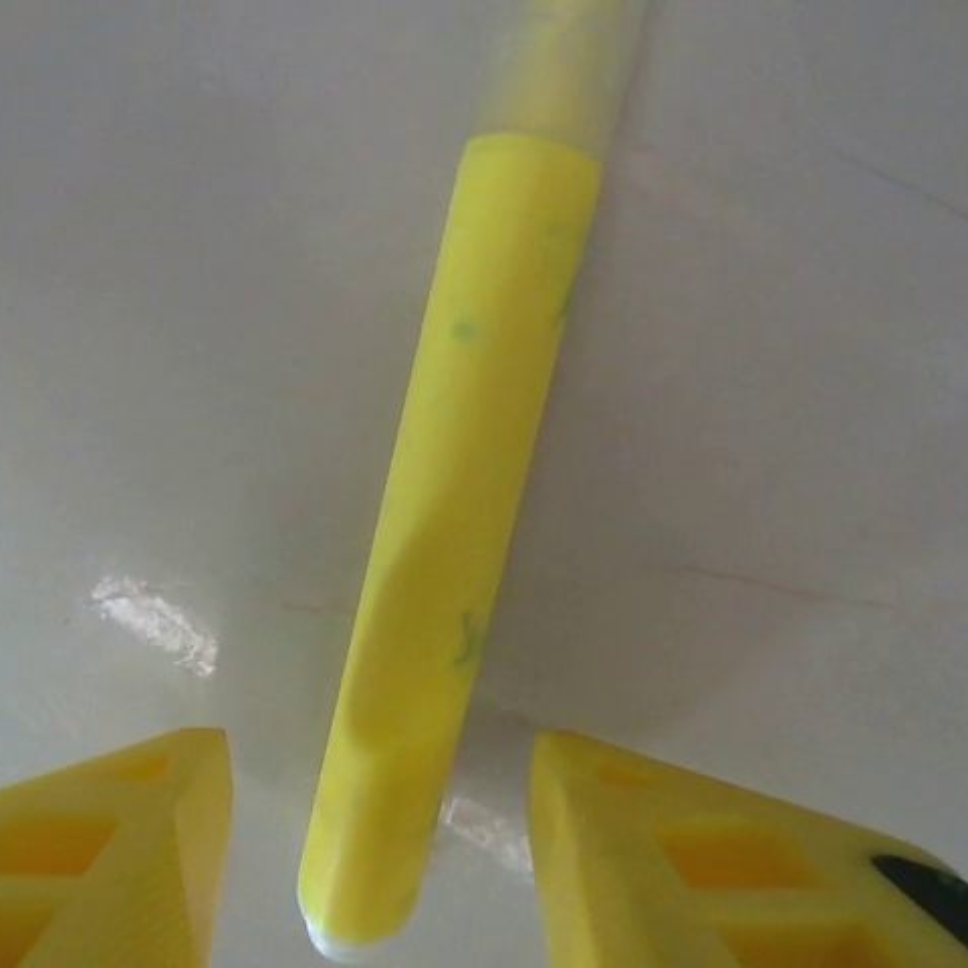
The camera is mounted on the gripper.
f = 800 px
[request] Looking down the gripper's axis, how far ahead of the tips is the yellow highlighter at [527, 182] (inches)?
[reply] 0.8 inches
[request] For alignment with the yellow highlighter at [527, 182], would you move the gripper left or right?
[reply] Right
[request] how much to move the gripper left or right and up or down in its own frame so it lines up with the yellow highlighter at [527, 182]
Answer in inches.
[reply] Right 0.6 inches, then up 2.5 inches
